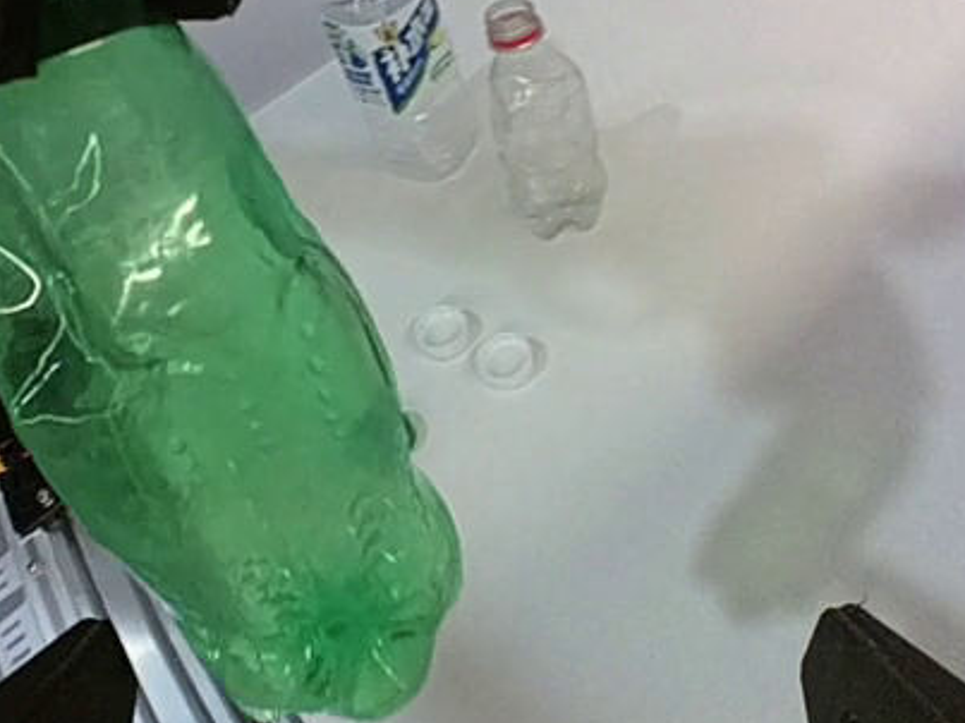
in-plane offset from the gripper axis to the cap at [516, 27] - right 3.1 cm; up 2.1 cm
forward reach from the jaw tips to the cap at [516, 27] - 36.2 cm
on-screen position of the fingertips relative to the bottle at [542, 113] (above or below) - below
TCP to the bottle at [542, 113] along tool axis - 36.9 cm
